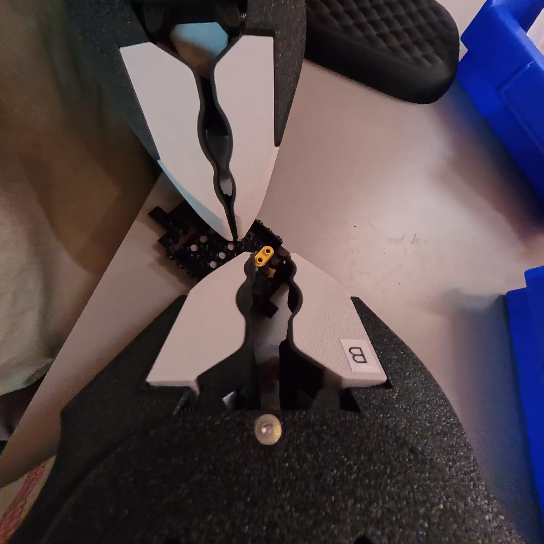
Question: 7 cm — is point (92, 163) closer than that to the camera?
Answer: No

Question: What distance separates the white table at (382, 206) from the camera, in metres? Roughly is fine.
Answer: Close to 0.18 m.

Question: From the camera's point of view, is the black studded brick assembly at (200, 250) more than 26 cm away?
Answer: No

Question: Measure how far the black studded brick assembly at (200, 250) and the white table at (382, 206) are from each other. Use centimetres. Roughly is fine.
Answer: Looks like 14 cm.

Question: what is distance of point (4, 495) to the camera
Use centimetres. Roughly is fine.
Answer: Roughly 10 cm from the viewpoint.

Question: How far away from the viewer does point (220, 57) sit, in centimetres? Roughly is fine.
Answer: About 10 cm from the camera.

